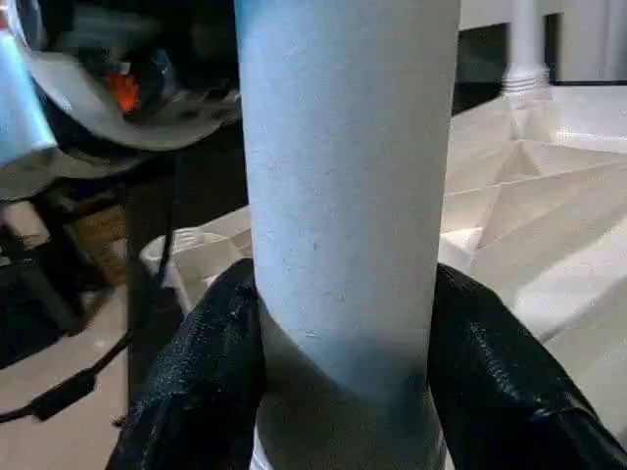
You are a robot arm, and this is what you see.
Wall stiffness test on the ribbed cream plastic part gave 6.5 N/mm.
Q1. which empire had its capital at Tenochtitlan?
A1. The Aztec Empire

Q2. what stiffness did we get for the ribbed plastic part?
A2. The ribbed plastic part's stiffness was 6.5 N/mm.

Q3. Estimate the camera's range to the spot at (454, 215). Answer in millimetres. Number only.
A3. 361

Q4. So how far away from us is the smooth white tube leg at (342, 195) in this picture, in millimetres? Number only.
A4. 68

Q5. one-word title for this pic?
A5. Grasp

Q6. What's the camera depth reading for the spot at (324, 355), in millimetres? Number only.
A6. 76

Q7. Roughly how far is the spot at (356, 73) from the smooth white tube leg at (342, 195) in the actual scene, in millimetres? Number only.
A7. 20

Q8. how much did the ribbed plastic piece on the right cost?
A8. Can't tell from the photo.

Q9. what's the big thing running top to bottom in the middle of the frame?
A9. It's a smooth white tube.

